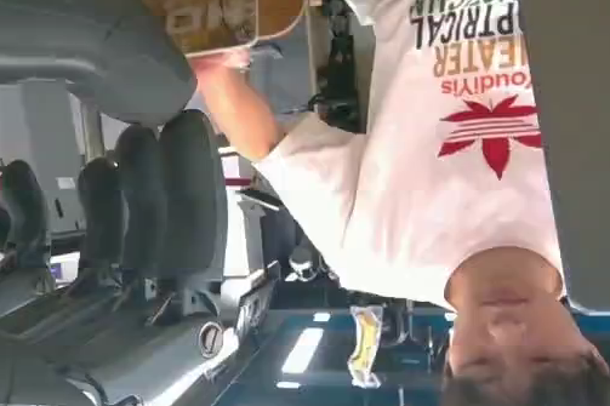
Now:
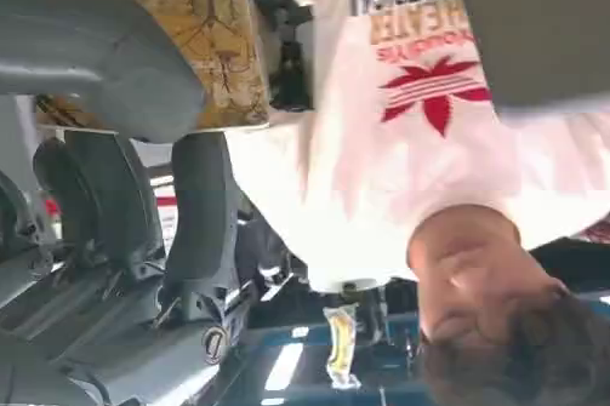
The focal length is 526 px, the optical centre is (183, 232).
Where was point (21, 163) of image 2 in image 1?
[68, 147]
